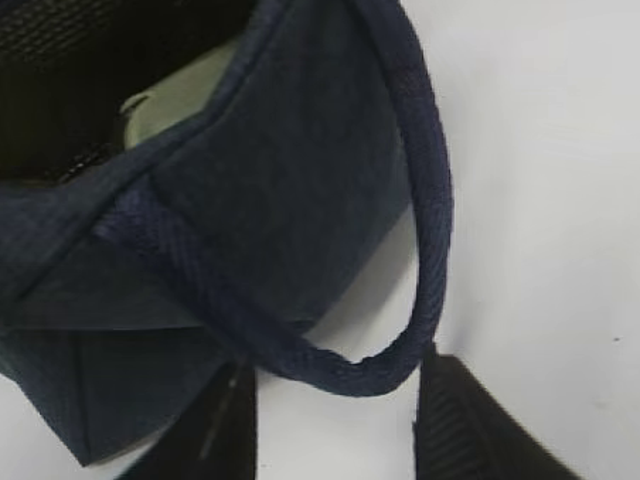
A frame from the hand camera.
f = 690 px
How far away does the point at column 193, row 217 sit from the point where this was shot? approximately 7.0 inches
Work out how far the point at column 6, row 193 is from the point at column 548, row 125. approximately 11.8 inches
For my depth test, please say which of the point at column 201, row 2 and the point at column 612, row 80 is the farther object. the point at column 612, row 80
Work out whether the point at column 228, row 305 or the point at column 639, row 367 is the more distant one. the point at column 639, row 367
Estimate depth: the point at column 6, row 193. approximately 6.9 inches
